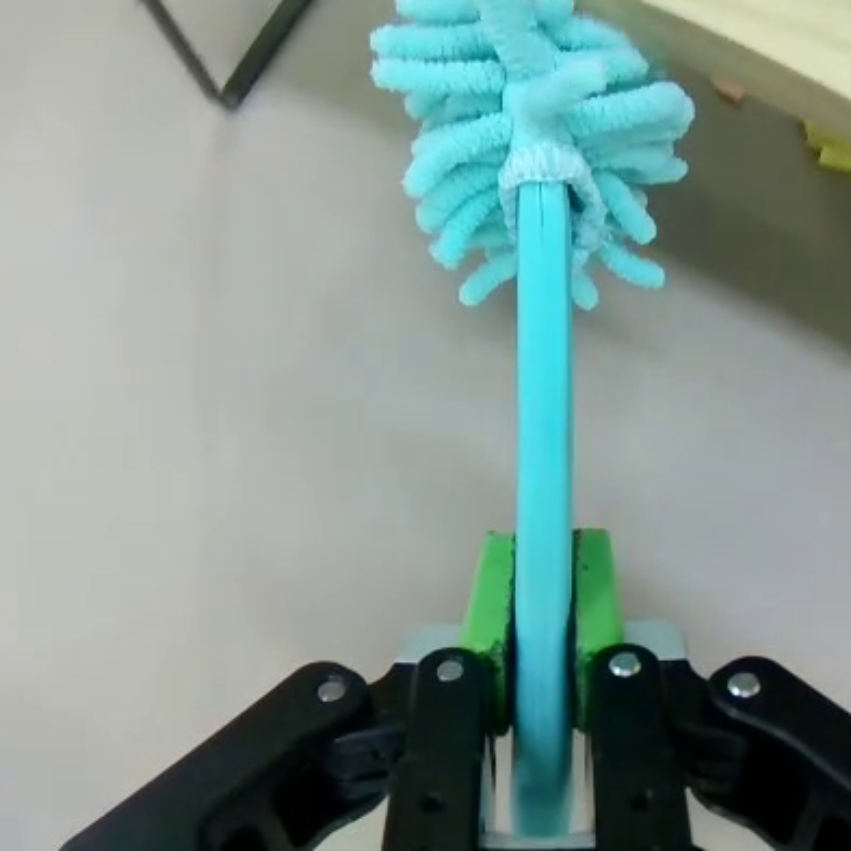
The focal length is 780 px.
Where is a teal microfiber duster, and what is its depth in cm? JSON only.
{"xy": [529, 92], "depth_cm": 13.7}
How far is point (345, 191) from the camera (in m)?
0.313
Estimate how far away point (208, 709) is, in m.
0.273
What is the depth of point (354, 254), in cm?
30.7
